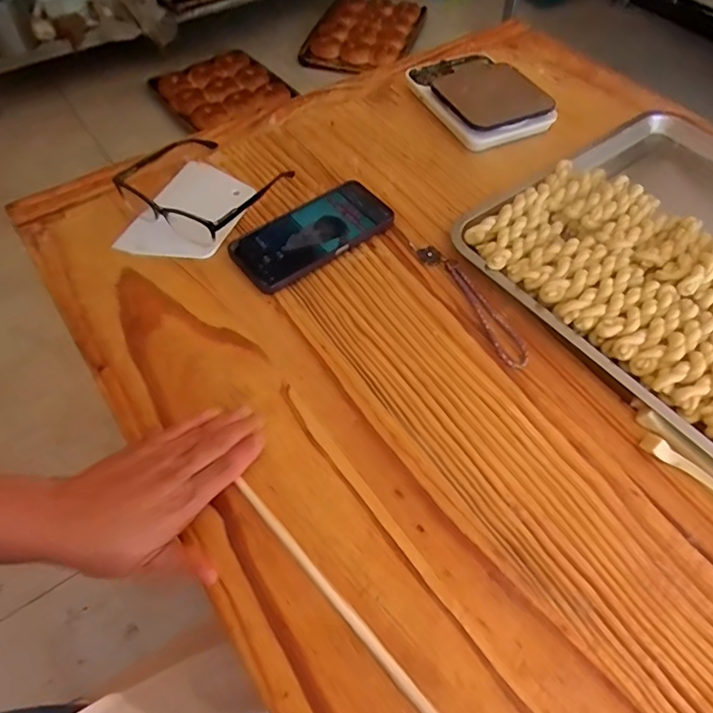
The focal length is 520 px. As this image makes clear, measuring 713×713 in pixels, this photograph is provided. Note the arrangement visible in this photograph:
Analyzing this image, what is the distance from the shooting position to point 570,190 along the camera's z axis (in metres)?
0.534

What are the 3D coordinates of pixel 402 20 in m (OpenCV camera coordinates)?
(0.163, -1.195, 1.856)

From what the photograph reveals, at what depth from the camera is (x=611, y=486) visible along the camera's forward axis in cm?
39.4

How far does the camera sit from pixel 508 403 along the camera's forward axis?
43.0 cm

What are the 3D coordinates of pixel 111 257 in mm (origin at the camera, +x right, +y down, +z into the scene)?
(-243, -99, 517)

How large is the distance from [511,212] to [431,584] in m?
0.347

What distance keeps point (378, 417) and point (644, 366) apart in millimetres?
223

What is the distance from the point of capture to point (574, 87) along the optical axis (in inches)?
26.81

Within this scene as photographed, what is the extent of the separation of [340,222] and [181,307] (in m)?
0.177

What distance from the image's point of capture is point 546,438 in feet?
1.361

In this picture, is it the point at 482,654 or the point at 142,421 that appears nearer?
the point at 482,654

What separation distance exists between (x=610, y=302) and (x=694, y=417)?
0.373 feet

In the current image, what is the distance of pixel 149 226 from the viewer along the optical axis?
0.530m

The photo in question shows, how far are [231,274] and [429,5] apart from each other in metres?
1.858

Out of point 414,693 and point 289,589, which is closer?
point 414,693

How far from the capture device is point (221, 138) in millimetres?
619

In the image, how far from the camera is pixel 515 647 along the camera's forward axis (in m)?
0.336

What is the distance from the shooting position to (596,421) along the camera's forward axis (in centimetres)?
42.2

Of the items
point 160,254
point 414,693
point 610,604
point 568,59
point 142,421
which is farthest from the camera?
point 568,59

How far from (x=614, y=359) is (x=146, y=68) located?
1.935m

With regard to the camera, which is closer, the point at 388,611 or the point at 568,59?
the point at 388,611

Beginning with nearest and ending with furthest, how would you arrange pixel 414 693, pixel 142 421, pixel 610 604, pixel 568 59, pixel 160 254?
pixel 414 693
pixel 610 604
pixel 142 421
pixel 160 254
pixel 568 59

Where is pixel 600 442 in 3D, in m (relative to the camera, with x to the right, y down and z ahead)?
(0.193, 0.068, 0.412)
